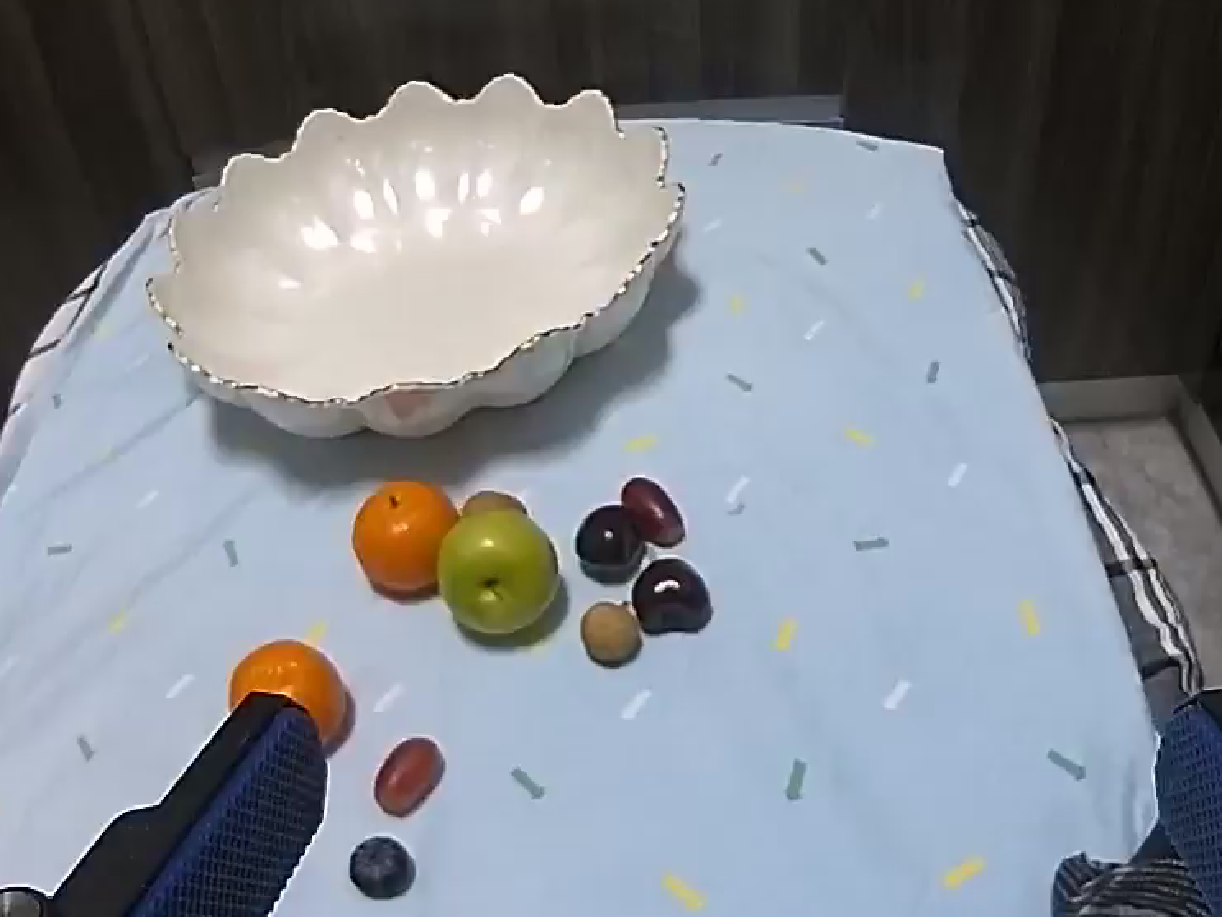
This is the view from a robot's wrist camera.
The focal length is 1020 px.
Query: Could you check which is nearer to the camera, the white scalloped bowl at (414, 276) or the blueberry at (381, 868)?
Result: the blueberry
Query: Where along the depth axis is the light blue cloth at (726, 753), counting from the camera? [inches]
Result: 13.5 inches
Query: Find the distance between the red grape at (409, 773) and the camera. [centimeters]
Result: 32.8 centimeters
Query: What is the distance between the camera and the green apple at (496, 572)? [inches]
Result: 14.4 inches
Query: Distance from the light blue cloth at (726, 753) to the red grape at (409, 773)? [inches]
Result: 4.4 inches
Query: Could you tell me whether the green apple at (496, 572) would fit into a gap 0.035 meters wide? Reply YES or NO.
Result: NO
